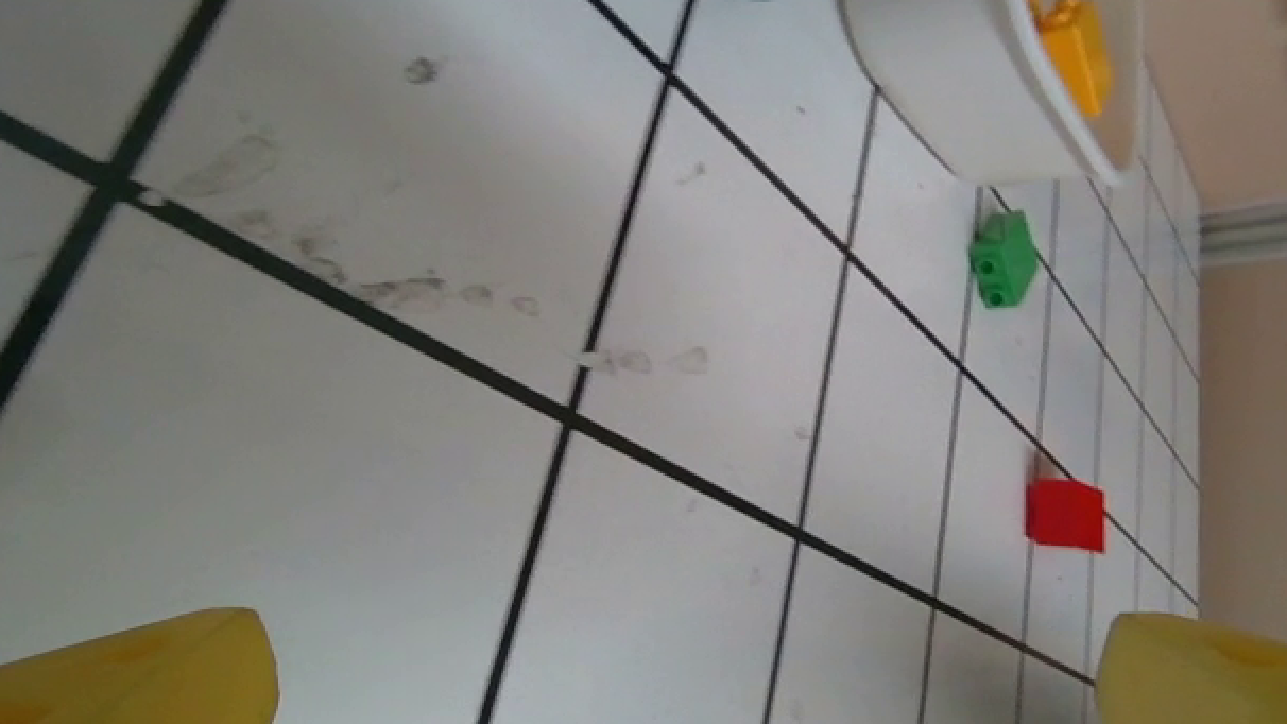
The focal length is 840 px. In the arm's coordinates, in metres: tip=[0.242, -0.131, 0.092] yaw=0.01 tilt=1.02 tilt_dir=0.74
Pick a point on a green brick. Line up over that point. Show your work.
Green brick: at (1001, 251)
Where the gripper would land: (319, 585)
Gap right in the image ≈ 0.292 m
Gap up in the image ≈ 0.114 m
Image right, in the arm's axes = (cos(yaw), sin(yaw)) = (cos(0.01), sin(0.01)) = (1.000, 0.010)
Image up, in the arm's axes = (-sin(yaw), cos(yaw)) = (-0.010, 1.000)
Move = gap right · image right + gap up · image up = 0.292 · (1.000, 0.010) + 0.114 · (-0.010, 1.000) = (0.291, 0.117) m
Target = tip + move = (0.242, -0.131) + (0.291, 0.117) = (0.533, -0.014) m
Length of the move = √(0.291² + 0.117²) = 0.314 m
Lined up to begin with (within 0.02 m)? 0.314 ≥ 0.02, so no
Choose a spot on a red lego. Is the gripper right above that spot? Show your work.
Red lego: at (1067, 510)
Where the gripper would land: (319, 585)
Gap right in the image ≈ 0.354 m
Gap up in the image ≈ -0.001 m
Image right, in the arm's axes = (cos(yaw), sin(yaw)) = (cos(0.01), sin(0.01)) = (1.000, 0.010)
Image up, in the arm's axes = (-sin(yaw), cos(yaw)) = (-0.010, 1.000)
Move = gap right · image right + gap up · image up = 0.354 · (1.000, 0.010) + (-0.001) · (-0.010, 1.000) = (0.354, 0.003) m
Target = tip + move = (0.242, -0.131) + (0.354, 0.003) = (0.596, -0.128) m
Length of the move = √(0.354² + 0.003²) = 0.354 m
Lined up (within 0.02 m)? 0.354 ≥ 0.02, so no
